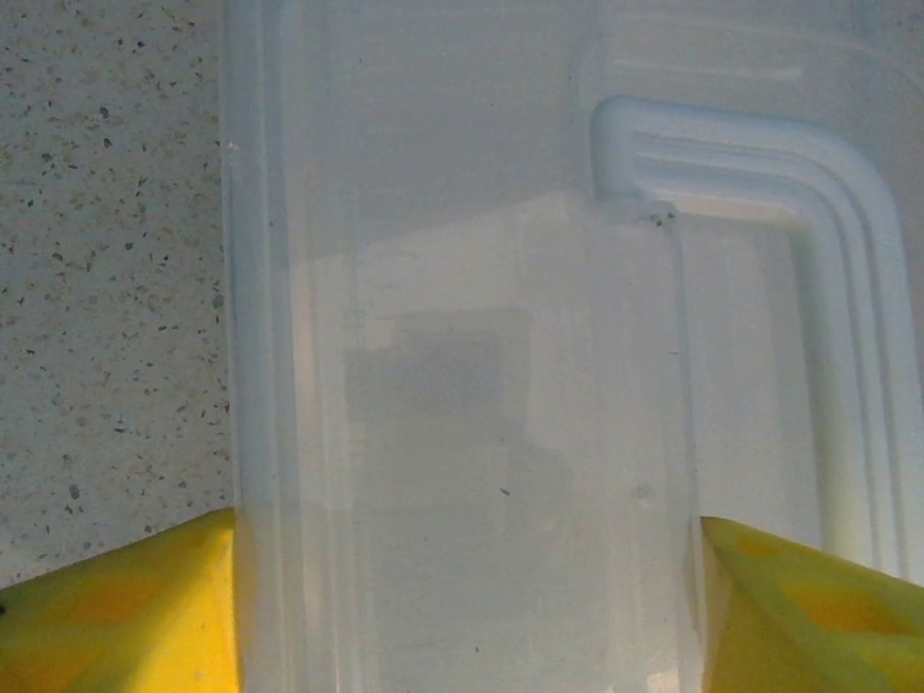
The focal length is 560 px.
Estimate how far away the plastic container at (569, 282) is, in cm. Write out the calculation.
Physical size ≈ 26.9 cm
Opposite edges: (233, 346), (914, 346)
Size in pixels = 914 - 233 = 681 px
Depth = focal length × physical size / size in pixels = 560 × 26.9 / 681 = 22.1 cm
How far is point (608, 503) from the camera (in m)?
0.211
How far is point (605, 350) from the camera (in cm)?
21.4
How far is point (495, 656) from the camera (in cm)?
20.1
